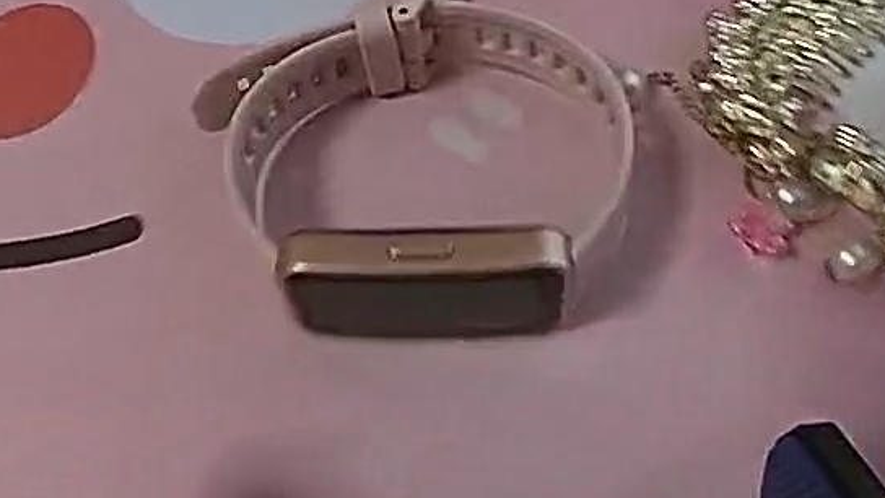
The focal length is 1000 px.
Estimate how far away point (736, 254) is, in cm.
15.7
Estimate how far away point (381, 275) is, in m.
0.140
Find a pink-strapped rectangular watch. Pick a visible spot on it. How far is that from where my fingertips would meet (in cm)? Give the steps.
Where the fingertips would meet: at (352, 418), depth ≈ 13.1 cm
Pink-strapped rectangular watch: at (355, 283), depth ≈ 14.3 cm
Forward = object depth - fingertip depth = 14.3 - 13.1 = 1.2 cm
Right of the fingertips ≈ 0.0 cm
Down from the fingertips ≈ -1.7 cm
Total distance = sqrt(forward^2 + right^2 + down^2) = sqrt(1.2^2 + 0.0^2 + (-1.7)^2) = 2.1 cm
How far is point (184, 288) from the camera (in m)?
0.168
